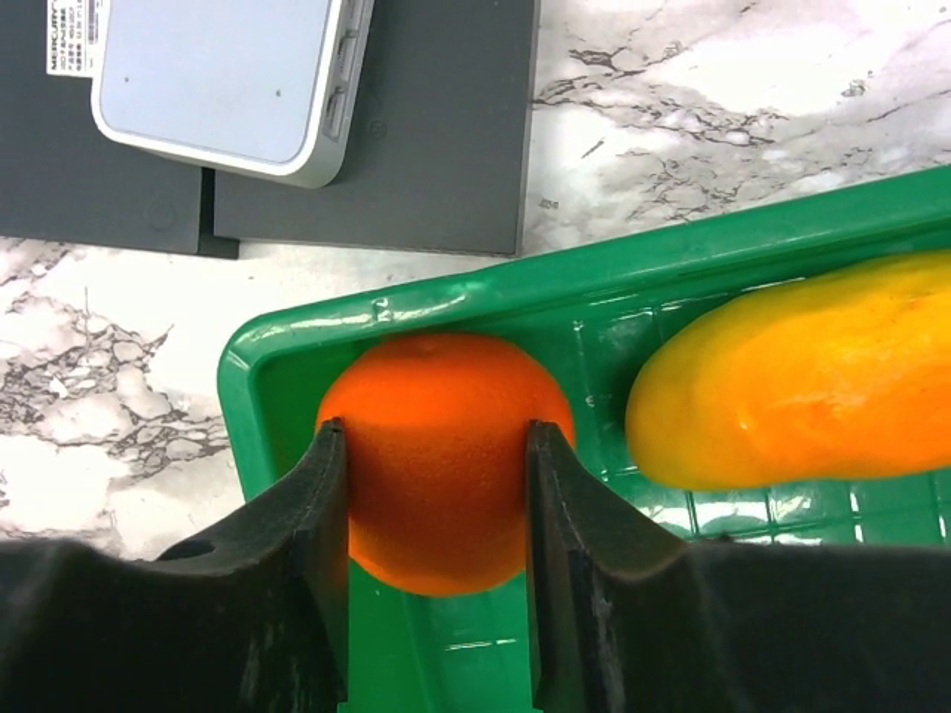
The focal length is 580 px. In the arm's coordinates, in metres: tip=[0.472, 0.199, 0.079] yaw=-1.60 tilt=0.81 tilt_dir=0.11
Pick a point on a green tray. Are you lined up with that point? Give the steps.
Green tray: at (407, 637)
Spot straight below the gripper: (457, 437)
Gap right in the image ~ -0.030 m
Gap up in the image ~ -0.087 m
Image right, in the arm's axes = (cos(yaw), sin(yaw)) = (cos(-1.60), sin(-1.60)) = (-0.029, -1.000)
Image up, in the arm's axes = (-sin(yaw), cos(yaw)) = (1.000, -0.029)
Move = gap right * image right + gap up * image up = -0.030 * (-0.029, -1.000) + (-0.087) * (1.000, -0.029) = (-0.086, 0.033) m
Goal = tip + move = (0.472, 0.199) + (-0.086, 0.033) = (0.386, 0.232) m
Length of the move = sqrt((-0.086)**2 + 0.033**2) = 0.092 m
Lined up (within 0.02 m)? 0.092 >= 0.02, so no
